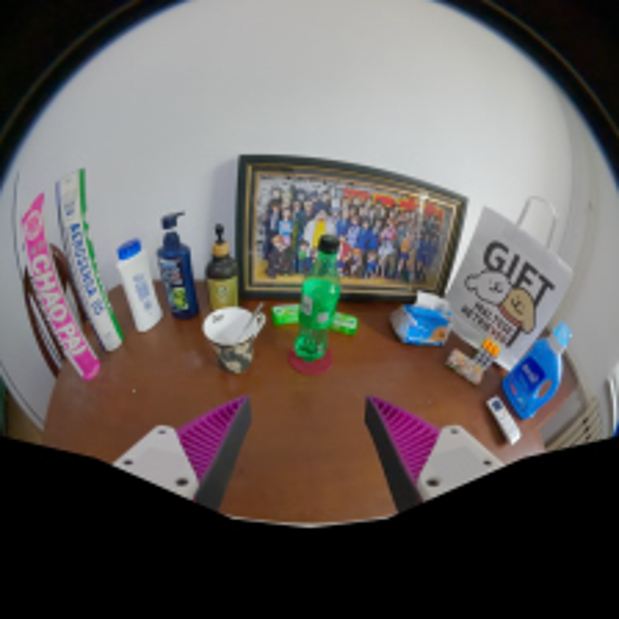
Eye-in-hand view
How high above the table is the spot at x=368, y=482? Roughly 0.000 m
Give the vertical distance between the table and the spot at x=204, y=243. Roughly 0.117 m
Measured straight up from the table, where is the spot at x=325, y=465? Roughly 0.000 m
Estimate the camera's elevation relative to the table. Roughly 0.377 m
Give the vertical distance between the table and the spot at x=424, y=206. Roughly 0.284 m
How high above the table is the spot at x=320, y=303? Roughly 0.156 m
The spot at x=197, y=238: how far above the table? Roughly 0.131 m
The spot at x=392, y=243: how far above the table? Roughly 0.172 m
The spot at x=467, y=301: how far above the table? Roughly 0.107 m
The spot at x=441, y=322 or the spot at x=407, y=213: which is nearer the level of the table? The spot at x=441, y=322
